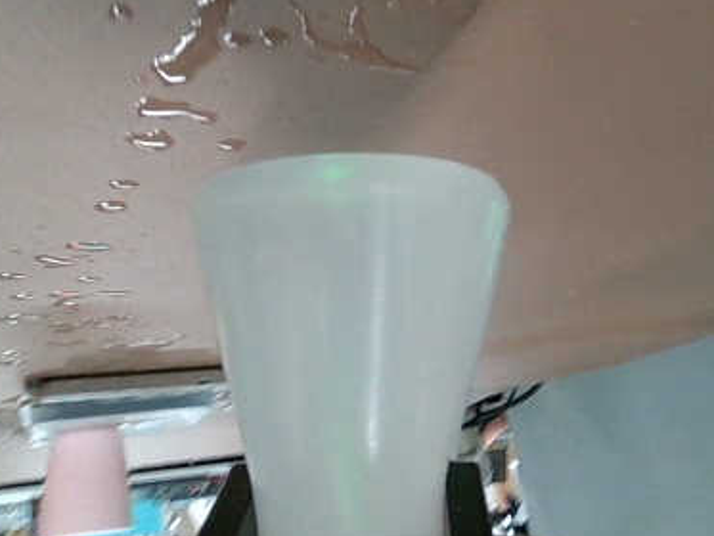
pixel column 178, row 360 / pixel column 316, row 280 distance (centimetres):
51.2
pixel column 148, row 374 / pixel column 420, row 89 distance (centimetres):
47.3
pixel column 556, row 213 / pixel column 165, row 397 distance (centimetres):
39.0
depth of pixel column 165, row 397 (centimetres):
63.3
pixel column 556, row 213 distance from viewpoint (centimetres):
37.8
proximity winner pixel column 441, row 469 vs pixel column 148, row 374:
pixel column 441, row 469
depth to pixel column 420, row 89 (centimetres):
23.8
